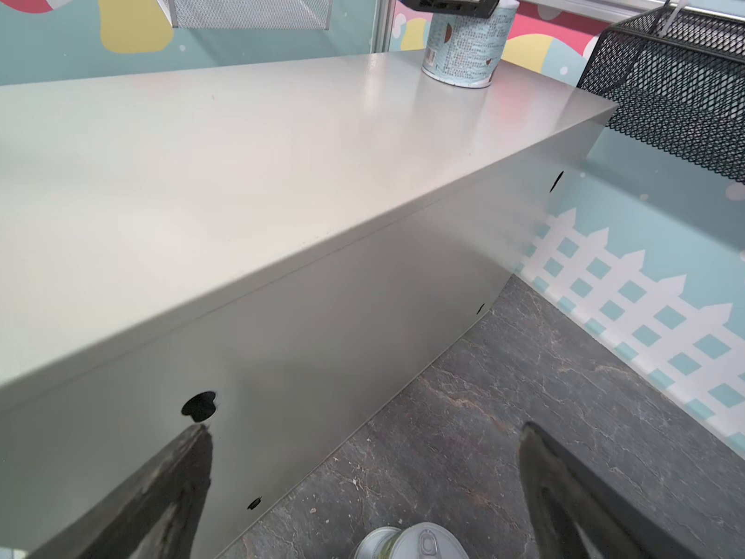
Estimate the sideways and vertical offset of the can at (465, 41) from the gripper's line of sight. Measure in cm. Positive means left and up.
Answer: [-9.6, 13.0]
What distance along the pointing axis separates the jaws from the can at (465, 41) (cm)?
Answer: 27.3
